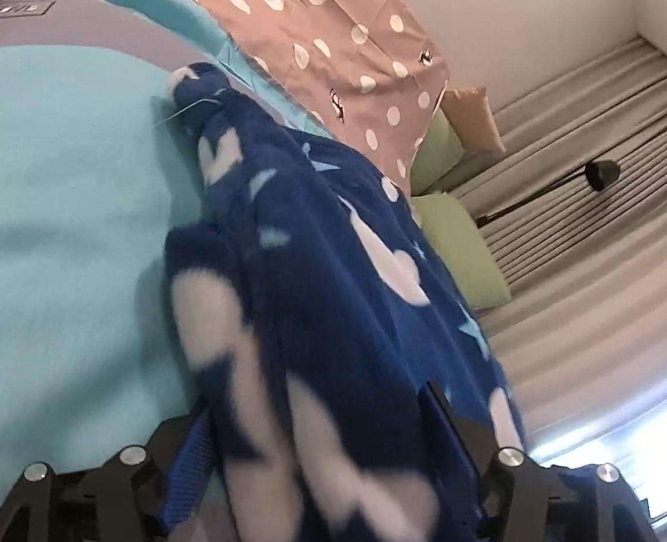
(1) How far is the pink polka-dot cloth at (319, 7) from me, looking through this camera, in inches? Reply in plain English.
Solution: Depth: 32.6 in.
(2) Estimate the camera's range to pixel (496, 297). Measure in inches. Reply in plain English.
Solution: It's roughly 50.4 in from the lens.
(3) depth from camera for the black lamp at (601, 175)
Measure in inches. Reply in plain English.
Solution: Estimated at 43.0 in.
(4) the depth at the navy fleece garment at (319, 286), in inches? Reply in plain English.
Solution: 4.0 in from the camera.
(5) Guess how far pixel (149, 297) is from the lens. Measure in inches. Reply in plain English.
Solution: Maybe 4.6 in.
